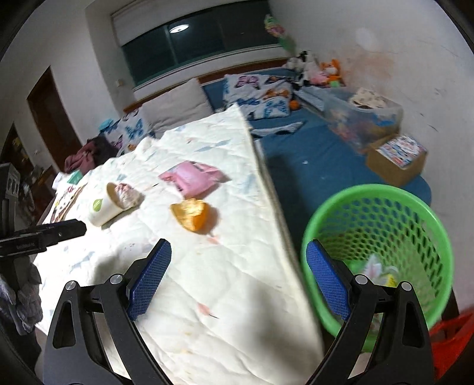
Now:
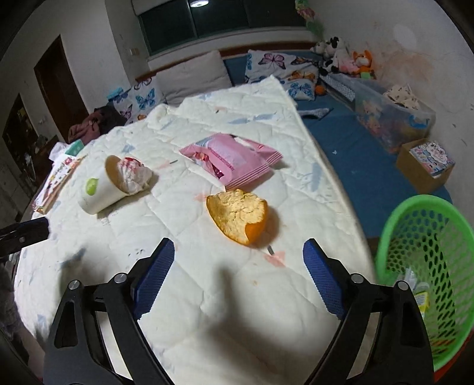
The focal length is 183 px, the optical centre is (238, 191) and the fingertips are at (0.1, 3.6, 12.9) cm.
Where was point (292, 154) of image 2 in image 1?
[236, 170]
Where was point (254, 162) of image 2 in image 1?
[202, 179]
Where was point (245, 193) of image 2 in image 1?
[197, 200]
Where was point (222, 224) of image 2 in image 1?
[182, 221]
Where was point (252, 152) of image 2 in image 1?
[202, 172]
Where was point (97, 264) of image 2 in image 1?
[102, 261]
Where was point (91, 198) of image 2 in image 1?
[97, 213]
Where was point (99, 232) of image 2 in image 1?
[104, 238]
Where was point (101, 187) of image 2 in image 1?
[104, 204]
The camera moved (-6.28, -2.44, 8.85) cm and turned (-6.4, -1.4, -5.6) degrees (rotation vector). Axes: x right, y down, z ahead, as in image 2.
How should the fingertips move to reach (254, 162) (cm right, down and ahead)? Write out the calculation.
Same point in image 1: (202, 179)
Lens distortion: small
Corrected for the turn = (202, 179) rotated by (6.4, 1.4, 5.6) degrees = (208, 155)
Parallax in x = 208 - 254 = -46 px
Pixels from centre = 208 - 238 = -30 px
Depth = (focal length * move right - pixels from centre * move ahead) / parallax = (183 * (-6.28) - (-30) * 8.85) / (-46) = (-1149.24 - (-265.5)) / (-46) = -883.74 / (-46) = 19.2 cm
Right of the camera = (x - centre x) * depth / focal length = (254 - 238) * 19.2 / 183 = 1.7 cm
Down from the camera = (y - centre y) * depth / focal length = (162 - 191) * 19.2 / 183 = -3.0 cm
From the fingertips = (right, down, depth) - fingertips = (1.7, -3.0, 19.2) - (0.1, 3.6, 12.9) = (1.6, -6.6, 6.3) cm
Between the fingers? no
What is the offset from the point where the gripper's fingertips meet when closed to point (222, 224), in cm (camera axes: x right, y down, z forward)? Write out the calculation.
Same point in image 1: (182, 221)
Lens distortion: too large to triangulate
Estimated depth ≈ 16.3 cm
Right of the camera = (x - centre x) * depth / focal length = (222 - 238) * 16.3 / 183 = -1.4 cm
Down from the camera = (y - centre y) * depth / focal length = (224 - 191) * 16.3 / 183 = 2.9 cm
From the fingertips = (right, down, depth) - fingertips = (-1.4, 2.9, 16.3) - (0.1, 3.6, 12.9) = (-1.5, -0.7, 3.4) cm
Between the fingers? no
